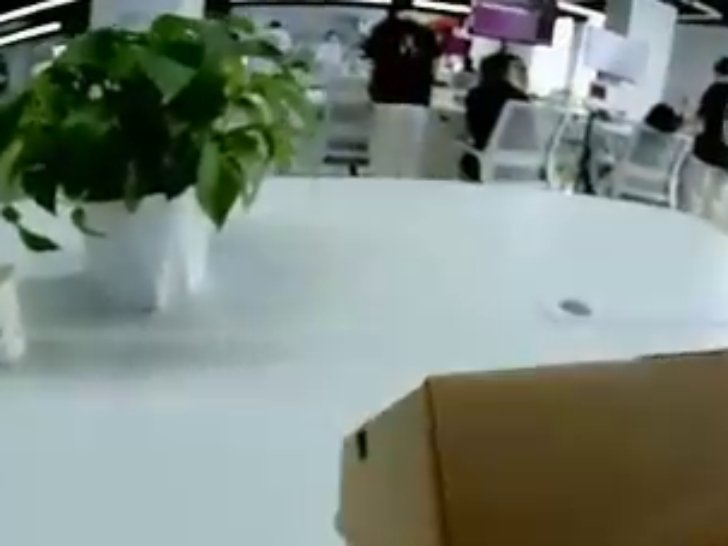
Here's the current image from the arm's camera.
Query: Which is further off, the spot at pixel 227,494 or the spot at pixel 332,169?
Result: spot at pixel 332,169
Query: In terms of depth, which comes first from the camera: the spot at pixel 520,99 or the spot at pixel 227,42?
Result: spot at pixel 227,42
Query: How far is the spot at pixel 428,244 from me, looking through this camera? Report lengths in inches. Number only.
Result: 28
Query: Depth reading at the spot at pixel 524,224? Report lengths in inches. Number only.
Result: 33
